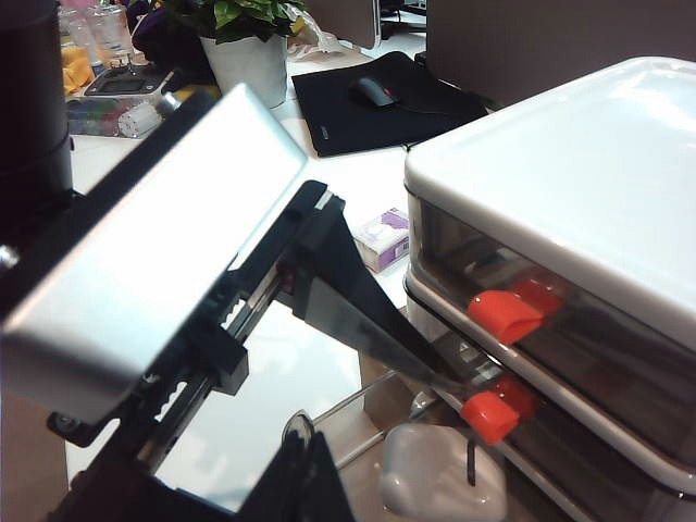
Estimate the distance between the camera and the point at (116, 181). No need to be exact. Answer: 9cm
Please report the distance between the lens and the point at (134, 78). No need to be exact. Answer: 99cm
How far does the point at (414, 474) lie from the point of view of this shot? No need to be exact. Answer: 23cm
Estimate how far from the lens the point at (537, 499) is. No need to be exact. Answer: 21cm
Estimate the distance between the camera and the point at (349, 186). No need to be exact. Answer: 67cm
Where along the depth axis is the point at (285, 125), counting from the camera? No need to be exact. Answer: 86cm
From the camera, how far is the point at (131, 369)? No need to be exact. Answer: 8cm
